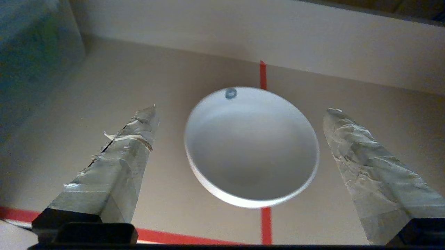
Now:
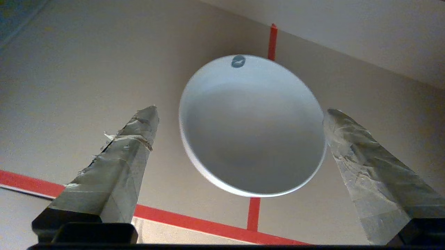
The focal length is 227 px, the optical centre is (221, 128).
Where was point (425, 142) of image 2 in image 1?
[426, 144]
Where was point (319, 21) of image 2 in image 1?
[301, 52]
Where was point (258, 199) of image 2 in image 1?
[269, 211]
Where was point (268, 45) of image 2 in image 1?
[259, 78]
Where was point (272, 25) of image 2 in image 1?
[261, 62]
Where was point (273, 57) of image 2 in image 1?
[265, 87]
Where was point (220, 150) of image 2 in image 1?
[225, 172]
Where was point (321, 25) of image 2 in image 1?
[303, 55]
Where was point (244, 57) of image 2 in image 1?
[236, 89]
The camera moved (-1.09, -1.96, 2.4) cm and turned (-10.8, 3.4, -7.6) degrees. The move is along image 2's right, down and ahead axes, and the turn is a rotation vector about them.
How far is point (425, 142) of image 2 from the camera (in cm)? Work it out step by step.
Same point in image 1: (426, 144)
Lens distortion: small
Corrected for the turn = (426, 144) rotated by (10.8, -3.4, 7.6) degrees = (401, 126)
Parallax in x = 401 - 425 = -24 px
Pixels from centre = 401 - 221 = 180 px
Depth = (focal length * move right - pixels from centre * move ahead) / parallax = (227 * (-1.09) - 180 * 2.4) / (-24) = (-247.43 - 432) / (-24) = -679.43 / (-24) = 28.3 cm
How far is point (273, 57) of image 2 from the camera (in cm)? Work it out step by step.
Same point in image 1: (265, 87)
Lens distortion: small
Corrected for the turn = (265, 87) rotated by (10.8, -3.4, 7.6) degrees = (261, 47)
Parallax in x = 261 - 273 = -12 px
Pixels from centre = 261 - 221 = 40 px
Depth = (focal length * move right - pixels from centre * move ahead) / parallax = (227 * (-1.09) - 40 * 2.4) / (-12) = (-247.43 - 96) / (-12) = -343.43 / (-12) = 28.6 cm
